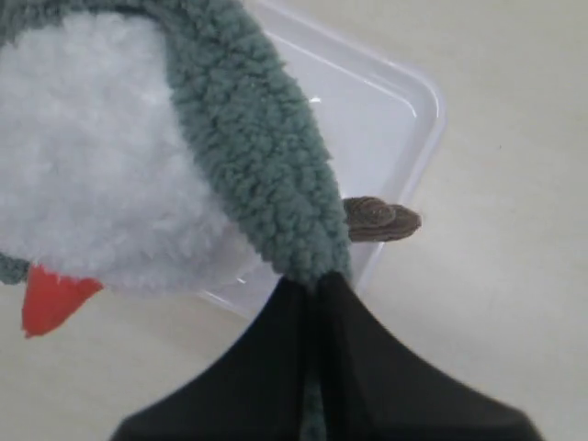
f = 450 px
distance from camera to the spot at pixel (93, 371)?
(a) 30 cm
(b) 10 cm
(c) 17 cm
a

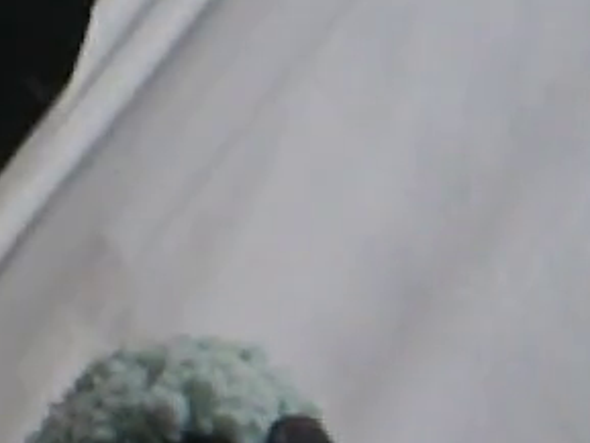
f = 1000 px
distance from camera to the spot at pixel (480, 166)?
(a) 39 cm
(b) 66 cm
b

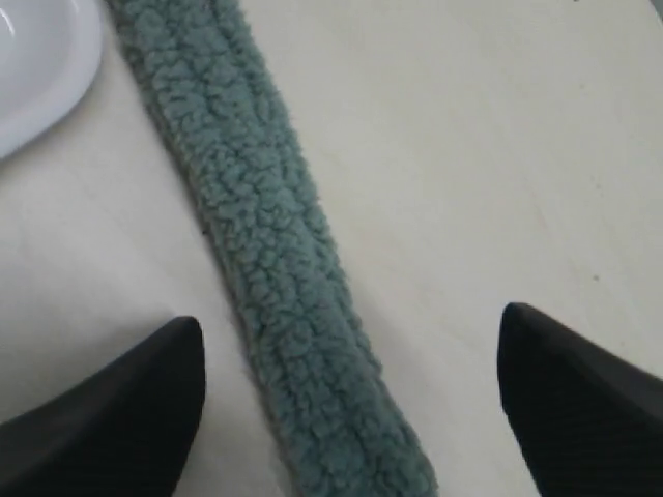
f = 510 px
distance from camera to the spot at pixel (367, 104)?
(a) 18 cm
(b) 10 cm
a

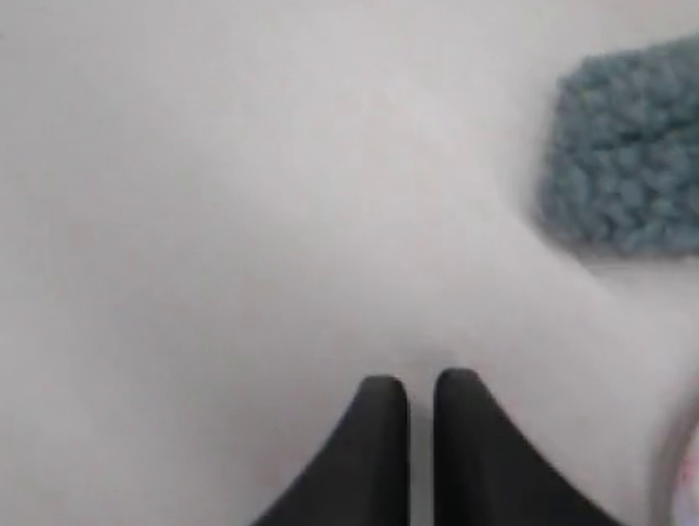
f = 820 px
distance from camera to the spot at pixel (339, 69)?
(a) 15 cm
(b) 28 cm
a

